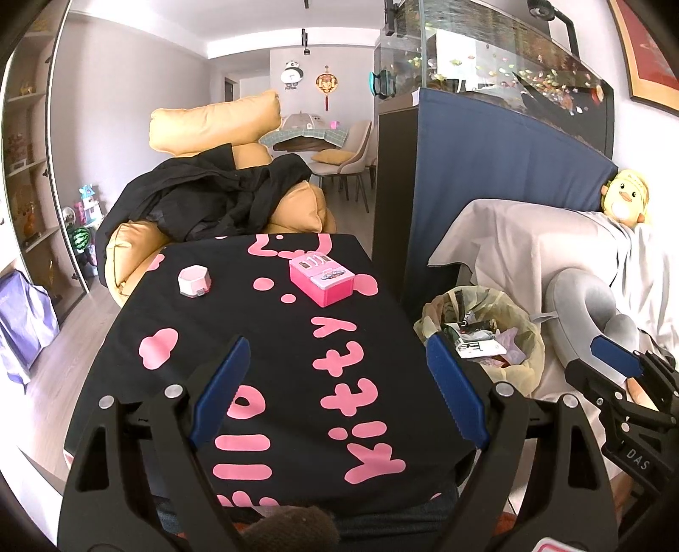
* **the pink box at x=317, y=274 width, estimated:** 8 cm.
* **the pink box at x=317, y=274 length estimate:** 12 cm.
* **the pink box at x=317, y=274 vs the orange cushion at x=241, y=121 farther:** The orange cushion.
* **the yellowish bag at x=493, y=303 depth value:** 44 cm.
